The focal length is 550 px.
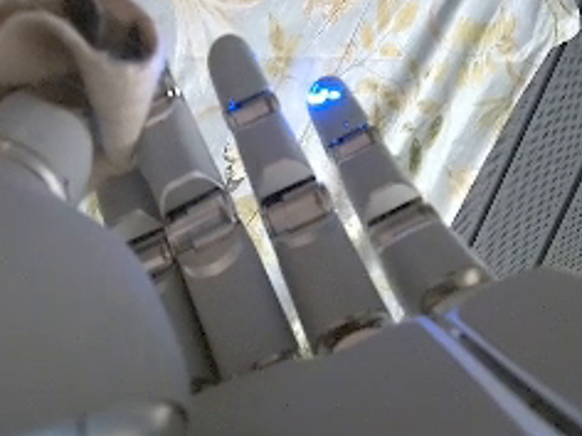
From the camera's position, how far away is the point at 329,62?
0.60 metres

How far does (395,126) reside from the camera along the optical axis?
659 mm

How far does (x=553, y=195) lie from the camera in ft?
4.70

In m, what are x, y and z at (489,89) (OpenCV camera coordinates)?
(0.235, -0.143, 0.722)

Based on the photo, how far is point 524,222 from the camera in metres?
1.46

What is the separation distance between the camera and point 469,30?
0.69 metres

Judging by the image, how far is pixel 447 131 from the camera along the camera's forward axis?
0.70 metres

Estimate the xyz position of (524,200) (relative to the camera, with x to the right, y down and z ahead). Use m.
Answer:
(0.566, -0.036, 1.477)

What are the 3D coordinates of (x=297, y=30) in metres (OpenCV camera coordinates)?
(0.001, -0.174, 0.570)

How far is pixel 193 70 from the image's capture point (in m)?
0.52

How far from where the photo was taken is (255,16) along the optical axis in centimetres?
54.2

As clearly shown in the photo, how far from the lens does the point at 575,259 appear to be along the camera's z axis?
4.411 feet
